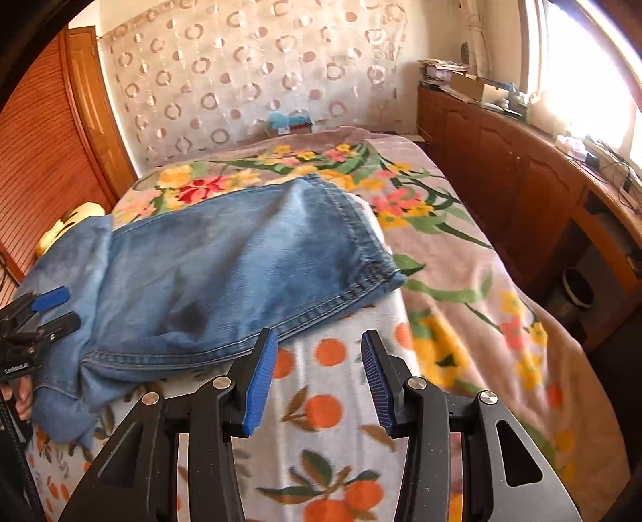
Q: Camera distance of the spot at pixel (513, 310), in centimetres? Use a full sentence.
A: From the viewpoint of this photo, the spot at pixel (513, 310) is 36.9 centimeters away.
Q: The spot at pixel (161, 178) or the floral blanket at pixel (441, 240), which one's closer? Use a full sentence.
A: In the depth comparison of the floral blanket at pixel (441, 240) and the spot at pixel (161, 178), the closer one is the floral blanket at pixel (441, 240).
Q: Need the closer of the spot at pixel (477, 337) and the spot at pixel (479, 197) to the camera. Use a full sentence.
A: Weighing the spot at pixel (477, 337) against the spot at pixel (479, 197) for camera distance, the nearer is the spot at pixel (477, 337).
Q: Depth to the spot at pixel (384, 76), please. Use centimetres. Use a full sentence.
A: The spot at pixel (384, 76) sits 131.6 centimeters from the camera.
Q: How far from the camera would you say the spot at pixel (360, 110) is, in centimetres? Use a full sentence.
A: From the lens, the spot at pixel (360, 110) is about 152.0 centimeters away.
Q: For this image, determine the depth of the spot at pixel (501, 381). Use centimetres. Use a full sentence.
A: Seen from the camera, the spot at pixel (501, 381) lies at a depth of 28.2 centimeters.
